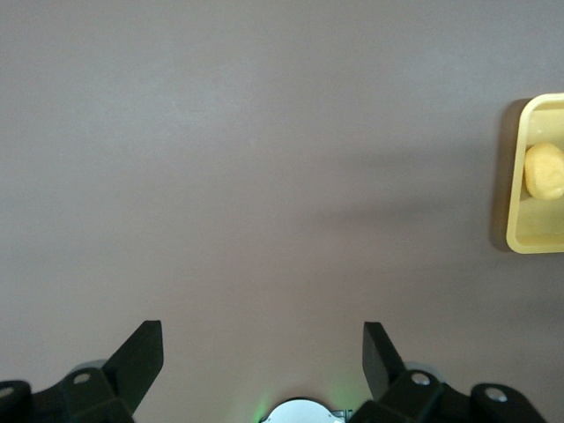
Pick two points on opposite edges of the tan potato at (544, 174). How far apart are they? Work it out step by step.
True size ≈ 9.0 cm
Opposite edges: (544, 143), (544, 199)
Apparent size = 199 − 143 = 56 px
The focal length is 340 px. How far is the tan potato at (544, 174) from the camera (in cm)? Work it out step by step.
Depth = focal length × true size ÷ apparent size = 340 × 9.0 ÷ 56 = 54.6 cm
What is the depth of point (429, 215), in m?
0.59
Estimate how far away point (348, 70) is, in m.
0.54
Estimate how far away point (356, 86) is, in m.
0.54
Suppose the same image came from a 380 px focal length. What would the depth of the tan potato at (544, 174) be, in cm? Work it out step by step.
Depth = focal length × true size ÷ apparent size = 380 × 9.0 ÷ 56 = 61.1 cm
